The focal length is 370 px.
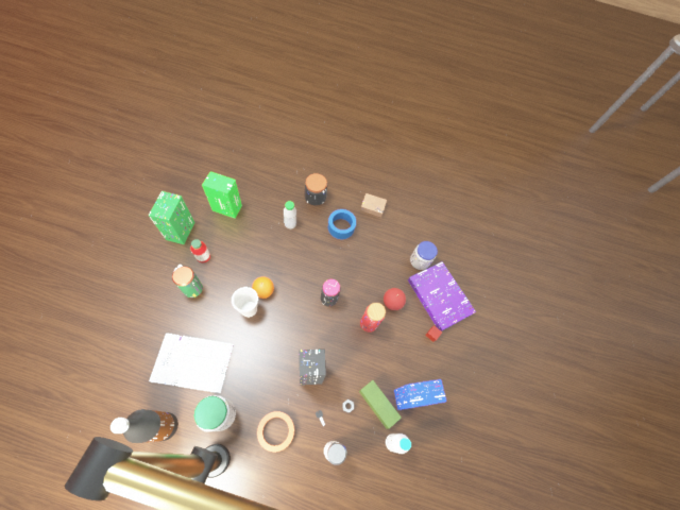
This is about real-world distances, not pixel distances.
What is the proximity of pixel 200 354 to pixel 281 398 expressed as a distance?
0.29 metres

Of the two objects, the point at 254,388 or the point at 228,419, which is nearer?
the point at 228,419

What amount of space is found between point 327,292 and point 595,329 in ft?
3.25

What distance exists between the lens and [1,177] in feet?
4.46

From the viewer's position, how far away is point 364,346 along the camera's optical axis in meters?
1.22

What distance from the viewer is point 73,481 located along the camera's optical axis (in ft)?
1.75

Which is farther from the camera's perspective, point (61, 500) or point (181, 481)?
point (61, 500)

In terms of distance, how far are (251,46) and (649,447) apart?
226.2 centimetres

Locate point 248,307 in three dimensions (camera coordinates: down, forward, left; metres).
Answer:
(0.177, 1.237, 0.310)

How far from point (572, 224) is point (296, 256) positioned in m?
1.14

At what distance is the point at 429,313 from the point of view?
1.28 metres

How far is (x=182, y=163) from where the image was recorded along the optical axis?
1467 millimetres

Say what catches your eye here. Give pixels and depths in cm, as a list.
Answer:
- box [222,194]: 125.6 cm
- bottle [147,426]: 88.0 cm
- book [441,296]: 129.5 cm

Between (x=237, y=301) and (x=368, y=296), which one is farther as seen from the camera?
(x=368, y=296)

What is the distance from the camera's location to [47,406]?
3.479 feet

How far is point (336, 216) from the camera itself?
4.572 ft

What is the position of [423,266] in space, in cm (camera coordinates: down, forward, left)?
(4.0, 132.8, -30.2)

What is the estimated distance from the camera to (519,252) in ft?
4.72
